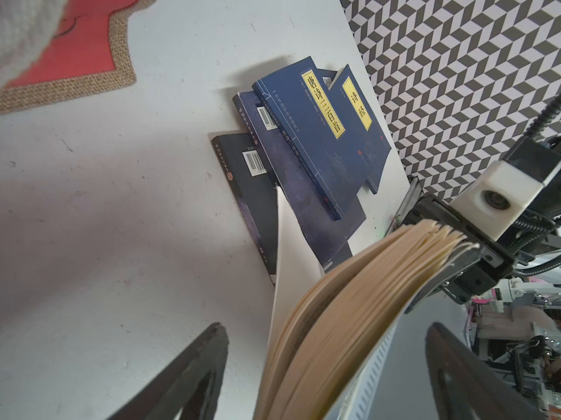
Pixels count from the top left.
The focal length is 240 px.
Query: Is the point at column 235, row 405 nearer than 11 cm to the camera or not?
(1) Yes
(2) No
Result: (2) No
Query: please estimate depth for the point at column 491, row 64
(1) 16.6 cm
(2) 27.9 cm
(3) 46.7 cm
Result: (3) 46.7 cm
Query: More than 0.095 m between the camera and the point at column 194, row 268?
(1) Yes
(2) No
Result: (1) Yes
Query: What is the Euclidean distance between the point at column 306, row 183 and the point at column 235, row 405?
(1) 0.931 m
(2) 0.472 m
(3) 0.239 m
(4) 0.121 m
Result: (3) 0.239 m
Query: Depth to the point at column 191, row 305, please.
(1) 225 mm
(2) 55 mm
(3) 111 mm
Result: (1) 225 mm
